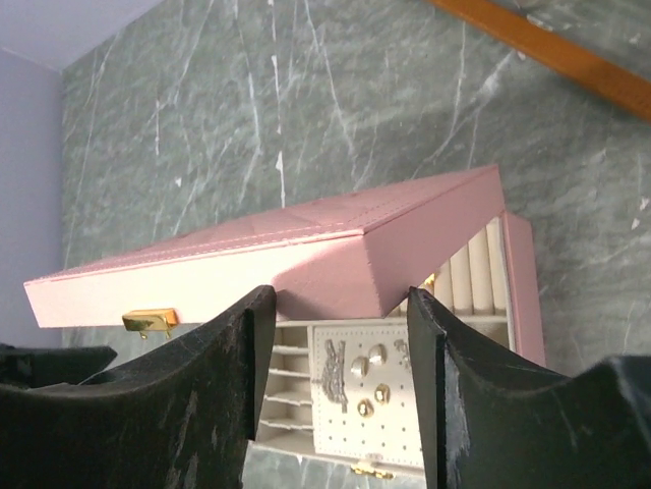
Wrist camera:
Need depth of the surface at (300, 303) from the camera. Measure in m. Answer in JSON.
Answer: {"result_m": 0.149}
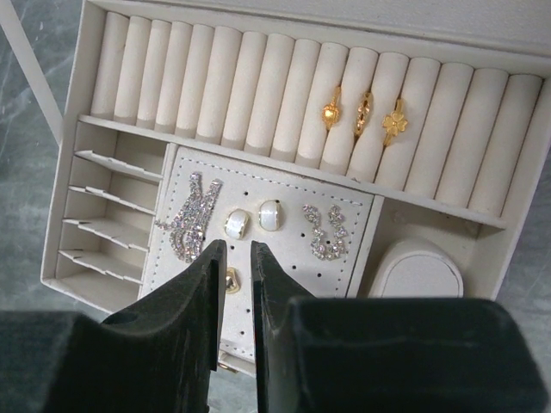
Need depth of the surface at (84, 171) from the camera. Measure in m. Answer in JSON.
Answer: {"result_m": 0.216}
